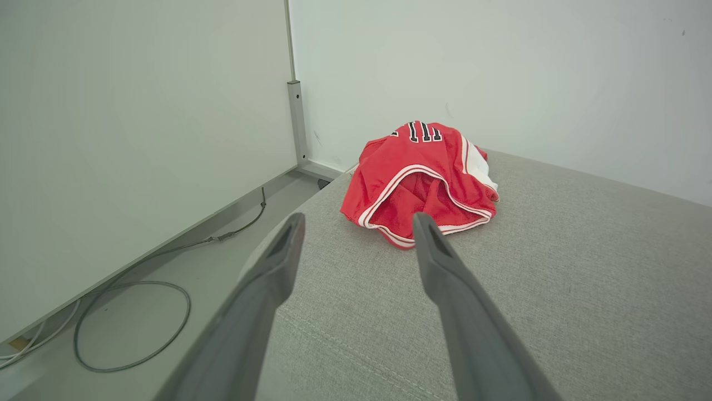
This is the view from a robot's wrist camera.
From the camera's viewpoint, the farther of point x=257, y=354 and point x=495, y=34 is point x=495, y=34.
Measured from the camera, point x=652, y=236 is 12 in away.
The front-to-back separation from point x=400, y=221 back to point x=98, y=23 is 5 in.
